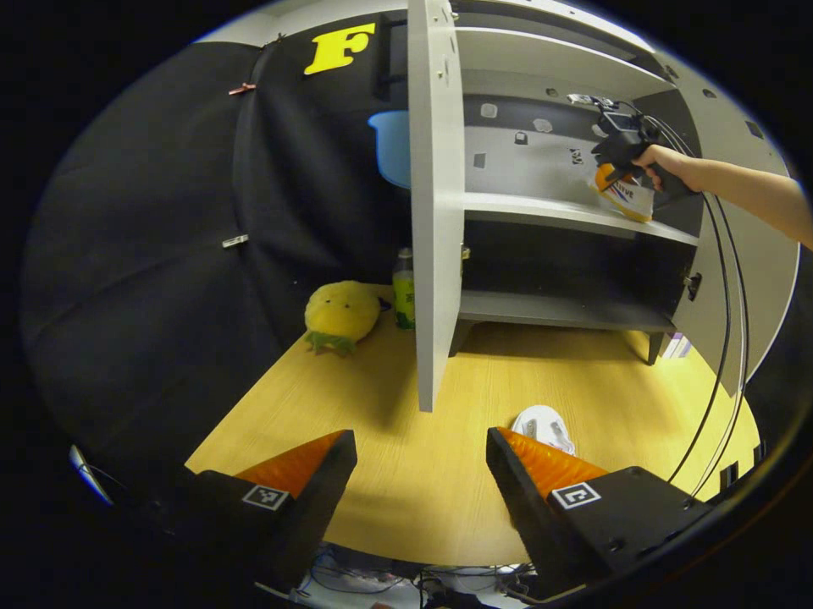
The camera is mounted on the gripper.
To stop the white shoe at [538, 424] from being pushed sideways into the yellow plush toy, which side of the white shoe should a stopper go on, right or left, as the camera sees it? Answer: left
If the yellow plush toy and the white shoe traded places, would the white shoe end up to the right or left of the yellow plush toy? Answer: left
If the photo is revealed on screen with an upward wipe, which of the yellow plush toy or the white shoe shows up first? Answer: the white shoe
